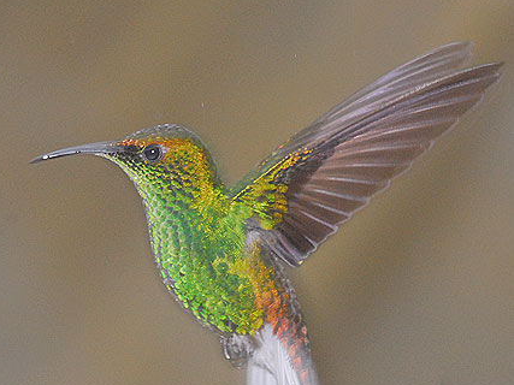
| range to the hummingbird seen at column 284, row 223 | 8 in |
